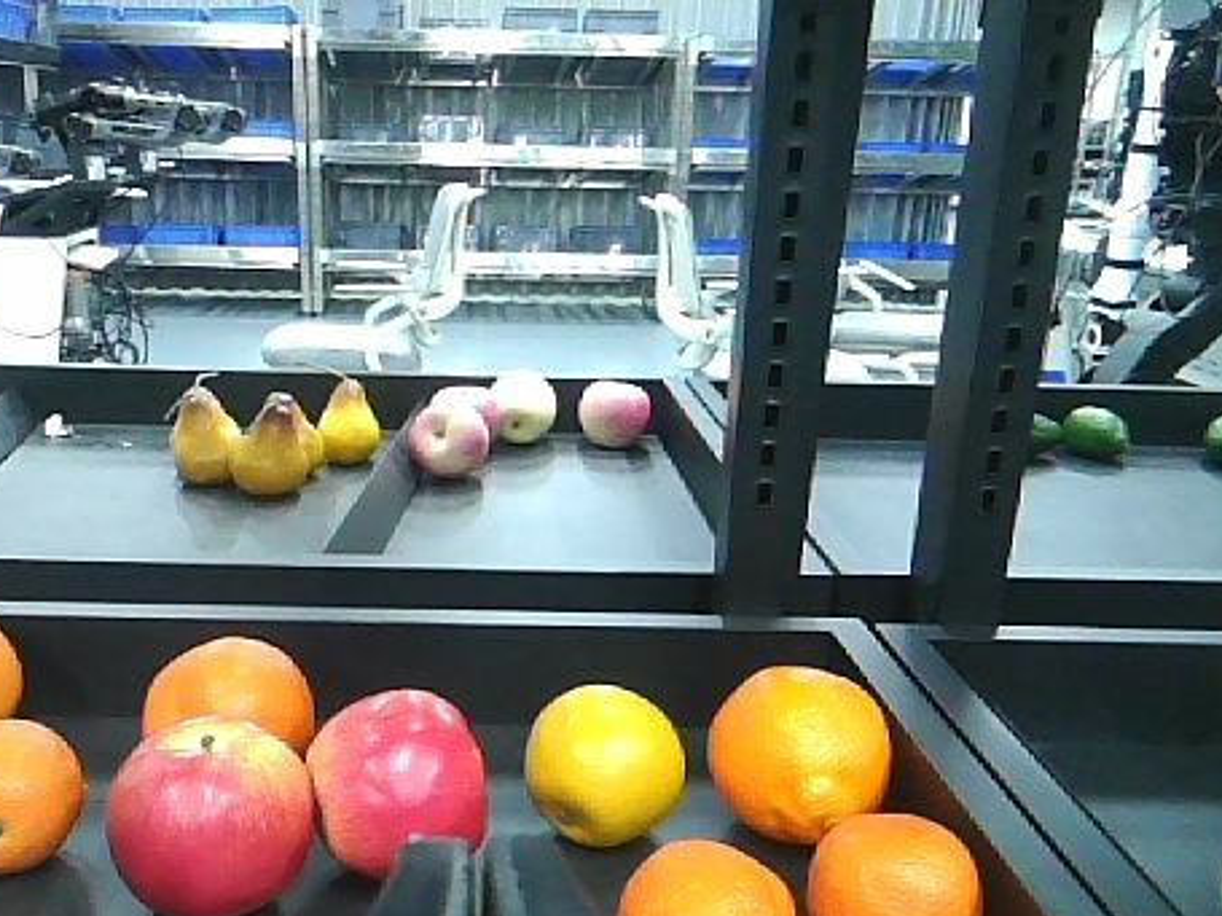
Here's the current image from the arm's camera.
Query: Test: the yellow fruit at <602, 758> width greater than 19 cm?
Result: no
